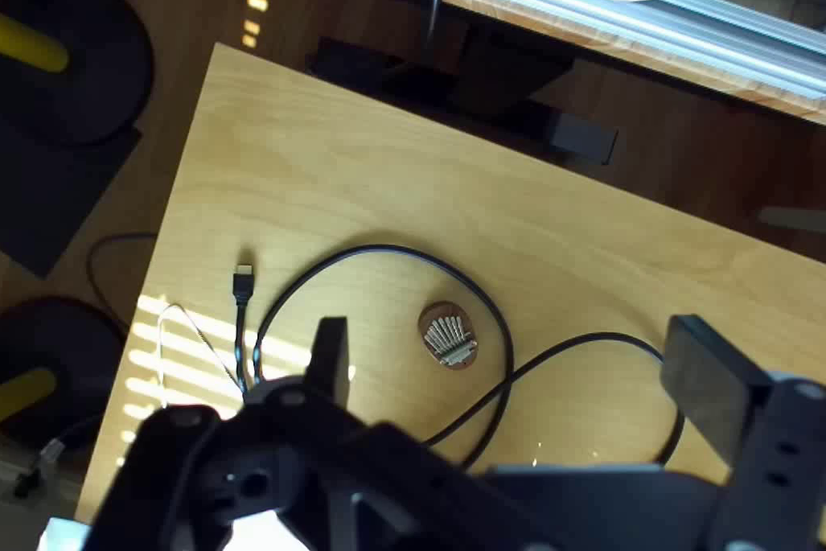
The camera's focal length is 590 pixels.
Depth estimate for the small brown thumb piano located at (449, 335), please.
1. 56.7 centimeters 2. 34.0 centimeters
1. 56.7 centimeters

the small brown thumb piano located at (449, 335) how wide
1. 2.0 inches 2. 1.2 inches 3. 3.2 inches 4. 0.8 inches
1. 2.0 inches

